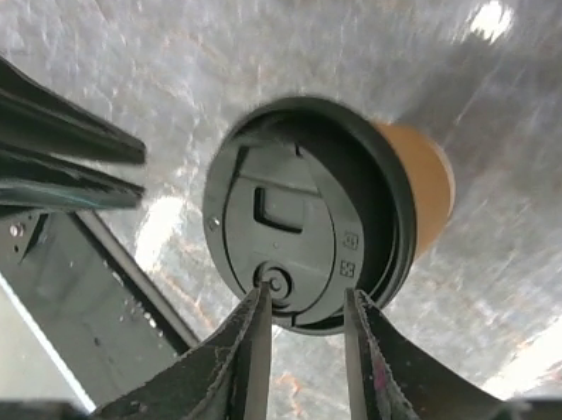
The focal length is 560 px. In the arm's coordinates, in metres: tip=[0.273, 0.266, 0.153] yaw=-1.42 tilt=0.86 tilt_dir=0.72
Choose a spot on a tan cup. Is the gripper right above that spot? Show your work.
Tan cup: at (425, 164)
Going straight down, the gripper lands at: (370, 269)
Offset right in the image ≈ -0.004 m
Offset up in the image ≈ 0.031 m
Image right, in the arm's axes = (cos(yaw), sin(yaw)) = (cos(-1.42), sin(-1.42)) = (0.150, -0.989)
Image up, in the arm's axes = (-sin(yaw), cos(yaw)) = (0.989, 0.150)
Move = offset right × image right + offset up × image up = -0.004 × (0.150, -0.989) + 0.031 × (0.989, 0.150) = (0.030, 0.009) m
New position = tip + move = (0.273, 0.266) + (0.030, 0.009) = (0.303, 0.275) m
Length of the move = √(0.030² + 0.009²) = 0.031 m
Lined up (within 0.02 m)? 0.031 ≥ 0.02, so no
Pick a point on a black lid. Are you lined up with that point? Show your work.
Black lid: at (309, 204)
Going straight down, the gripper lands at: (370, 269)
Offset right in the image ≈ -0.021 m
Offset up in the image ≈ 0.020 m
Image right, in the arm's axes = (cos(yaw), sin(yaw)) = (cos(-1.42), sin(-1.42)) = (0.150, -0.989)
Image up, in the arm's axes = (-sin(yaw), cos(yaw)) = (0.989, 0.150)
Move = offset right × image right + offset up × image up = -0.021 × (0.150, -0.989) + 0.020 × (0.989, 0.150) = (0.017, 0.024) m
New position = tip + move = (0.273, 0.266) + (0.017, 0.024) = (0.290, 0.290) m
Length of the move = √(0.017² + 0.024²) = 0.029 m
Lined up (within 0.02 m)? 0.029 ≥ 0.02, so no
